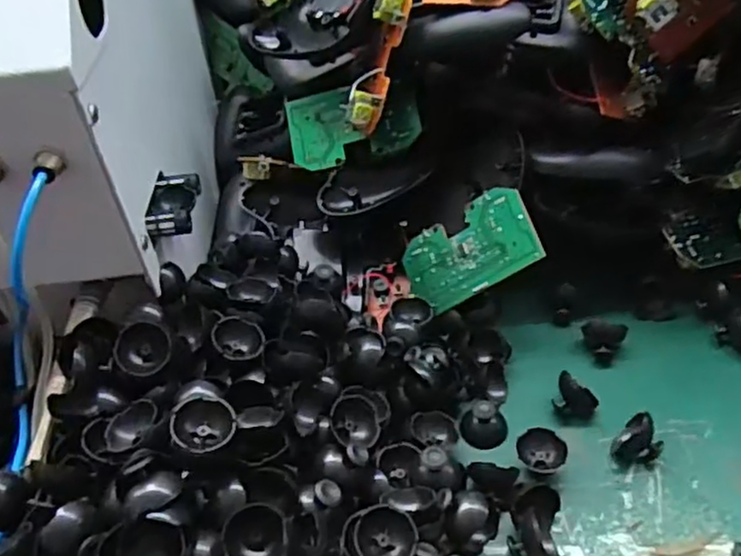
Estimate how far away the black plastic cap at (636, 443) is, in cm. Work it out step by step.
Opposite edges: (614, 461), (662, 441)
Real span ≈ 2.8 cm
Span in the image = √((662 − 614)² + (461 − 441)²) = 52 px
Focal length ≈ 670 px
Depth = focal length × real span / span in the image = 670 × 2.8 / 52 = 36.1 cm
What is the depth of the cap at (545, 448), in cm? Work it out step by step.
Opposite edges: (516, 450), (567, 450)
Real span ≈ 2.8 cm
Span in the image = 567 − 516 = 51 px
Depth = focal length × real span / span in the image = 670 × 2.8 / 51 = 36.8 cm
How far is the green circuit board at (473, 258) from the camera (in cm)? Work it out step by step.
Opposite edges: (409, 282), (530, 217)
Real span ≈ 8.6 cm
Span in the image = √((530 − 409)² + (282 − 217)²) = 137 px
Depth = focal length × real span / span in the image = 670 × 8.6 / 137 = 42.1 cm
